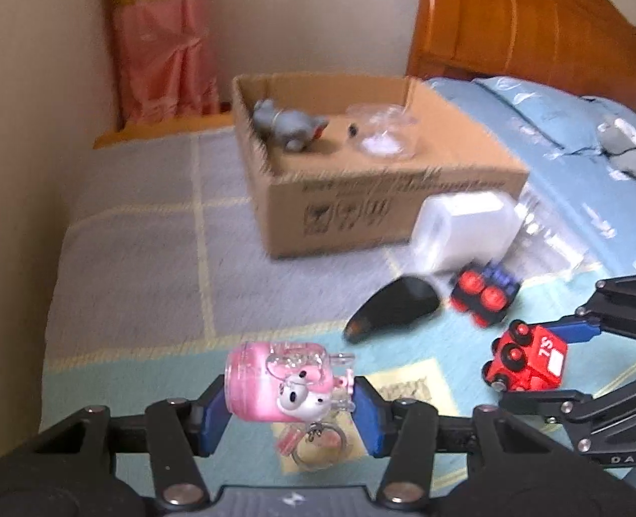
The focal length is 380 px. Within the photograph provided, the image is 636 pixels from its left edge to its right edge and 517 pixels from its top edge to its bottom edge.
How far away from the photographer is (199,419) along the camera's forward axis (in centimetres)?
9.8

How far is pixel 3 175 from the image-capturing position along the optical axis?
260mm

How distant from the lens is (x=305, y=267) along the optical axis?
29.7 cm

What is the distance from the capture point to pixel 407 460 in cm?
6.8

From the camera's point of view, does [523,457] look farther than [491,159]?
No

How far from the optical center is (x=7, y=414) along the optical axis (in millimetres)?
208

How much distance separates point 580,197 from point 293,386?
0.87m

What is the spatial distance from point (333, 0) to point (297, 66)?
0.897 ft

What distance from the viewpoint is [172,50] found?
2.419 feet

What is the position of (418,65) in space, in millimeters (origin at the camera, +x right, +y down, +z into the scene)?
(341, -649, 1107)

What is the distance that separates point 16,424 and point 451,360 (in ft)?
1.18

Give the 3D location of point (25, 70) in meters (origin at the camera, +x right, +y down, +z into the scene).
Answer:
(-0.327, -0.229, 0.291)

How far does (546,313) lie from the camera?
0.30m

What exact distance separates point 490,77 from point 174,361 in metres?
1.38

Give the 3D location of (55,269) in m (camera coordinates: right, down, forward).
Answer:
(-0.317, 0.006, 0.374)

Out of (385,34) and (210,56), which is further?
(385,34)

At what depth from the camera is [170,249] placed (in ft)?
0.96

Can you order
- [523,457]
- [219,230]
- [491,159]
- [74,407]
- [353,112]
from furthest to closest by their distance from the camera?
[353,112] > [491,159] > [219,230] > [74,407] > [523,457]

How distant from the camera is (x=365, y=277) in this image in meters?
0.30

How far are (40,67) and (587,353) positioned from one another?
683 mm

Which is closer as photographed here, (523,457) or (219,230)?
(523,457)

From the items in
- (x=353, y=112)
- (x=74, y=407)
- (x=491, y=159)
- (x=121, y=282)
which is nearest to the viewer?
(x=74, y=407)

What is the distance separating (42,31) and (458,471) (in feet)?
2.08
